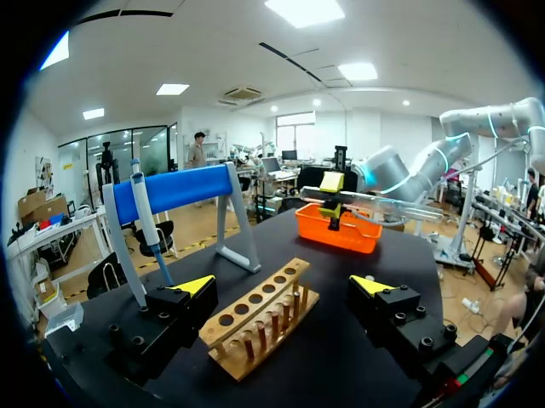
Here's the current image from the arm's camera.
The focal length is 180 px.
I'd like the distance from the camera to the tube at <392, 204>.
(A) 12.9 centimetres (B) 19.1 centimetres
(B) 19.1 centimetres
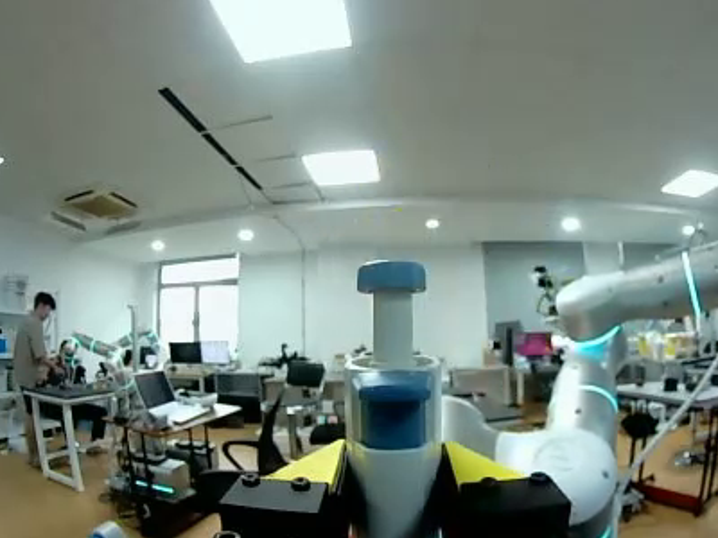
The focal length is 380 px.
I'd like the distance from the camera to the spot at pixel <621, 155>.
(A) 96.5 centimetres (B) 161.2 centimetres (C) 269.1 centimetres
(C) 269.1 centimetres
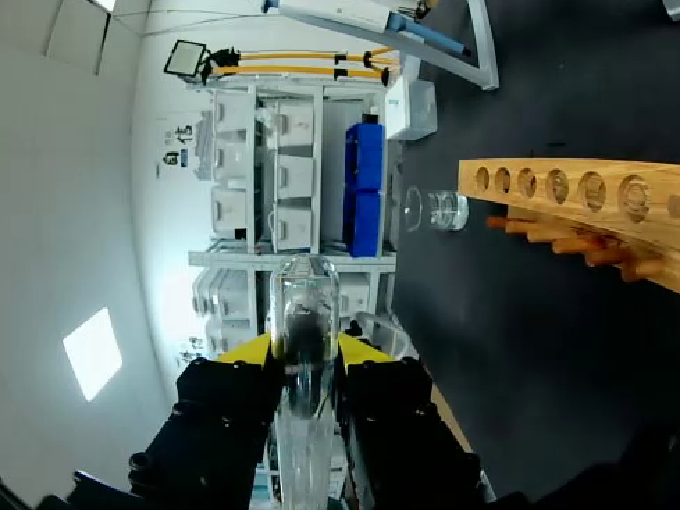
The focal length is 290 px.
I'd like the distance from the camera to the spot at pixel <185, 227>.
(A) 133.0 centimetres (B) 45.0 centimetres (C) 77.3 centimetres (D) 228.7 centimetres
(D) 228.7 centimetres
